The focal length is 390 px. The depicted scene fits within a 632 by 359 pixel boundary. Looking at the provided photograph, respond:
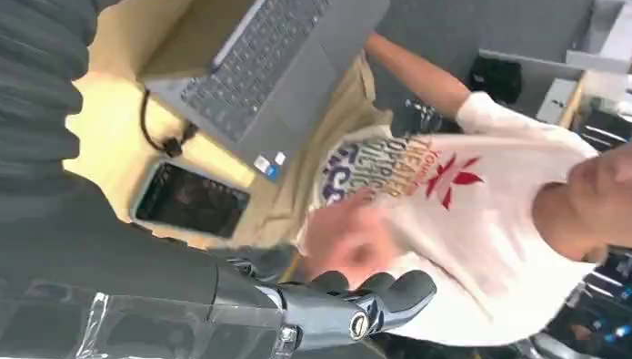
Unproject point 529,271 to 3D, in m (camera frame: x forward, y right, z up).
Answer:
(0.575, 0.326, -0.141)

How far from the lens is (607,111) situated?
2.56 metres

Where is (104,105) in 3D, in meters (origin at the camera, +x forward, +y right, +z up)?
(0.398, -0.207, 0.073)

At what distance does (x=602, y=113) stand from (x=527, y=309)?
2.68 meters

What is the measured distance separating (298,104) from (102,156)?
0.27 metres

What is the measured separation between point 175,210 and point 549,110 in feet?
8.82

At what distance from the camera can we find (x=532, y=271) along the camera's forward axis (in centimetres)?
57.4

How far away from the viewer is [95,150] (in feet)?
1.34

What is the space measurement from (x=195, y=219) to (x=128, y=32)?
23.3 cm

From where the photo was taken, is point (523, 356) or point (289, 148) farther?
point (523, 356)

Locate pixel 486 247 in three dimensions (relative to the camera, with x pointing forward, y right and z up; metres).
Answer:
(0.599, 0.269, -0.107)

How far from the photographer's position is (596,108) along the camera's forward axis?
259.4 cm

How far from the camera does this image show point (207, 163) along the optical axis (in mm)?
513

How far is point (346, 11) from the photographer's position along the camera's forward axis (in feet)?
1.91

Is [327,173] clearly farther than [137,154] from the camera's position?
Yes

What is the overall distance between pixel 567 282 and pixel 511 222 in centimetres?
12.4

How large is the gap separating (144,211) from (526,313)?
56.5cm

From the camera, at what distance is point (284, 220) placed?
2.774 feet

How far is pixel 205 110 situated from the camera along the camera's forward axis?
0.47 m

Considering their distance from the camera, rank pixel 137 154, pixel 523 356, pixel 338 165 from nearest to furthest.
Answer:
1. pixel 137 154
2. pixel 338 165
3. pixel 523 356

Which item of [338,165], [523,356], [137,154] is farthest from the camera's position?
[523,356]

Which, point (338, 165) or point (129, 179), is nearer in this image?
point (129, 179)

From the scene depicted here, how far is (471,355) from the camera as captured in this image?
1.66 meters
